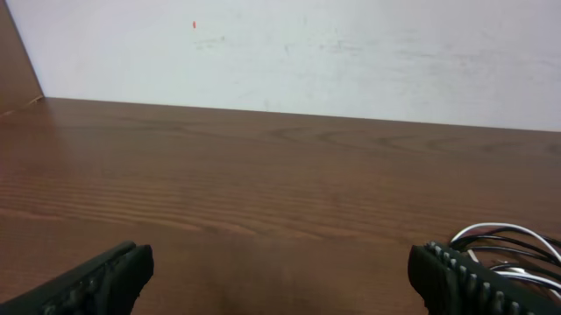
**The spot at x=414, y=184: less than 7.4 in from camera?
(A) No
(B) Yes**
(A) No

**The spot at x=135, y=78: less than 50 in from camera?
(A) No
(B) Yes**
(B) Yes

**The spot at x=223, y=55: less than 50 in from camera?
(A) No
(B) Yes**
(B) Yes

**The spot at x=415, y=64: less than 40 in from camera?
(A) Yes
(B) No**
(A) Yes

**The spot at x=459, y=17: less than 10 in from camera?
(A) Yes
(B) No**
(B) No

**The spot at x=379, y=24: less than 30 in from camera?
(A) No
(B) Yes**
(B) Yes

